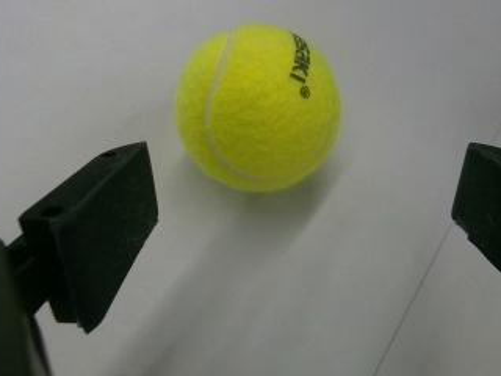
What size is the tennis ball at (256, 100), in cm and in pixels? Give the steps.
True size ≈ 5.9 cm
Endpoints: (256, 25), (256, 190)
Size in pixels = 190 - 25 = 165 px
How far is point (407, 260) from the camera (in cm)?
15.2
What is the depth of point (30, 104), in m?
0.16
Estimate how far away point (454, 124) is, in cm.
20.2
